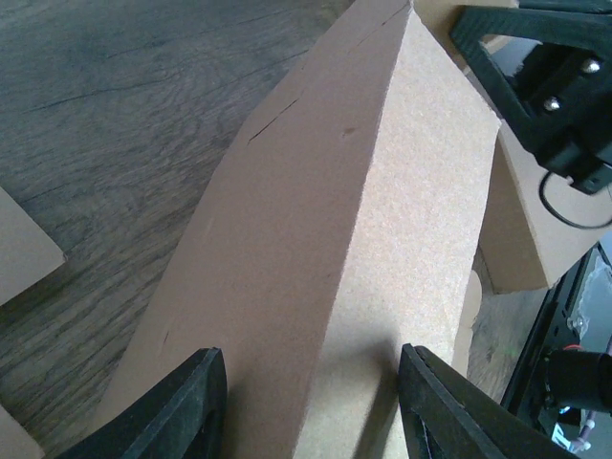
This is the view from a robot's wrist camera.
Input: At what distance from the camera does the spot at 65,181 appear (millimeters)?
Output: Around 214 mm
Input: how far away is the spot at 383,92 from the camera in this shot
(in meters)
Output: Around 0.109 m
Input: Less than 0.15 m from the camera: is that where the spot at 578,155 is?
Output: No
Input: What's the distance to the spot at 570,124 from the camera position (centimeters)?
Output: Around 18.7 cm
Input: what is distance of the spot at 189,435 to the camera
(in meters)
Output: Around 0.069 m
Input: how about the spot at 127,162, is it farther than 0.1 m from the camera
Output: Yes
